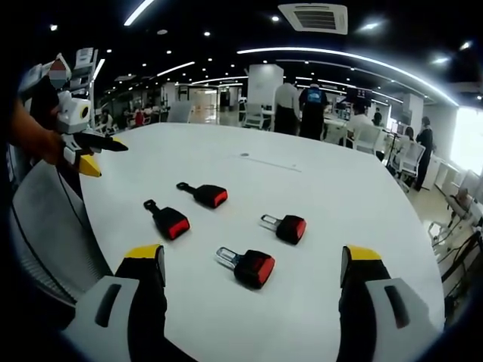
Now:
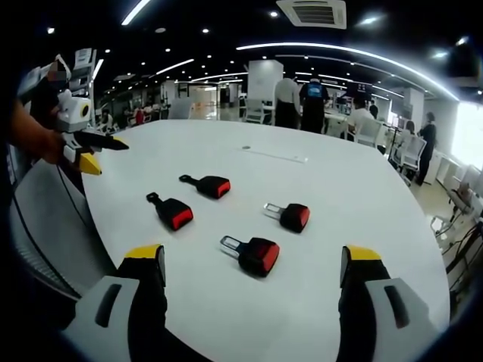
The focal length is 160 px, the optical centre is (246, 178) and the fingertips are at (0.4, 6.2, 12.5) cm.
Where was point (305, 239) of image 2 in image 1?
[301, 251]
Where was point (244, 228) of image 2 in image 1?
[240, 239]
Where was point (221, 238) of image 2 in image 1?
[217, 249]
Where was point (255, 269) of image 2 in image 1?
[250, 281]
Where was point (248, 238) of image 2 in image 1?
[244, 251]
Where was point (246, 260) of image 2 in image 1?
[241, 273]
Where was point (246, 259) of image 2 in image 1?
[241, 271]
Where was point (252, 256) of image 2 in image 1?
[248, 269]
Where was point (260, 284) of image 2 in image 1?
[255, 295]
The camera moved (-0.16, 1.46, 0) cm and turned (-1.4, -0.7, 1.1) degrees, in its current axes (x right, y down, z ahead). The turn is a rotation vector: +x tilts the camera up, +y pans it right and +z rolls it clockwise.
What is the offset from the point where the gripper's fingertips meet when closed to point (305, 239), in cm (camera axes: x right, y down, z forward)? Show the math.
In image 1: (301, 251)
Lens distortion: too large to triangulate
Depth by eye ≈ 25.9 cm
Right of the camera ≈ 10.7 cm
Down from the camera ≈ 11.0 cm
Offset = (right, down, depth) - fingertips = (10.7, 11.0, 25.9) - (0.4, 6.2, 12.5) = (10.3, 4.8, 13.4) cm
Between the fingers? no
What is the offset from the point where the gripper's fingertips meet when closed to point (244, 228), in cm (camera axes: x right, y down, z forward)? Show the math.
In image 1: (240, 239)
Lens distortion: small
With the camera's turn undone = (240, 239) rotated by (1.4, 0.7, -1.1) degrees = (243, 235)
Shift in y = 235 - 228 = 7 px, too small to triangulate
Depth by eye ≈ 28.9 cm
Right of the camera ≈ -0.3 cm
Down from the camera ≈ 9.3 cm
Offset = (right, down, depth) - fingertips = (-0.3, 9.3, 28.9) - (0.4, 6.2, 12.5) = (-0.7, 3.1, 16.4) cm
Between the fingers? no
